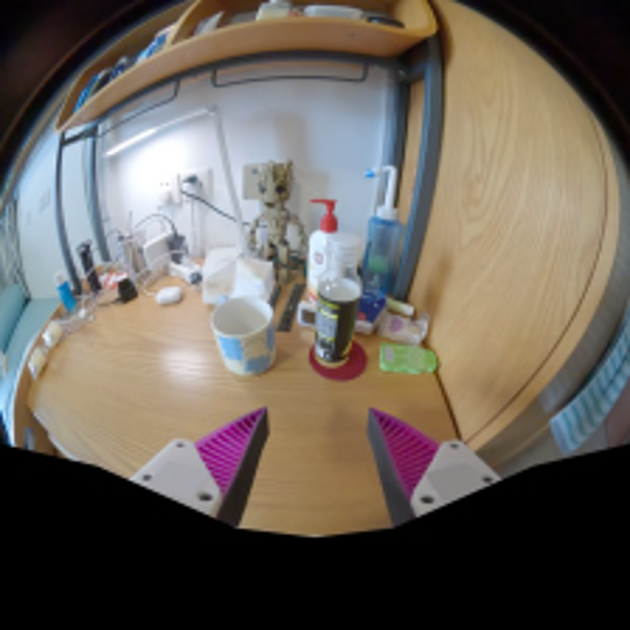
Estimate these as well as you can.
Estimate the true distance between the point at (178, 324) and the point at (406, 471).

Between the point at (178, 324) and the point at (406, 471), the distance is 42.3 centimeters.

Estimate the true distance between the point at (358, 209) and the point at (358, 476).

Between the point at (358, 209) and the point at (358, 476), the distance is 55.2 centimeters.

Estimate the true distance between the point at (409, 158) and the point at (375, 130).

Between the point at (409, 158) and the point at (375, 130), the distance is 11.3 centimeters.

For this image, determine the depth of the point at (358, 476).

The estimated depth of the point at (358, 476) from the camera is 22.0 centimeters.

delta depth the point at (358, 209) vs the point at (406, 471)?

Taking the point at (406, 471) as the reference, the point at (358, 209) is farther away by 48.0 centimeters.

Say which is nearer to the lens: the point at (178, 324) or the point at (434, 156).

For the point at (178, 324) versus the point at (434, 156), closer to the camera is the point at (434, 156).

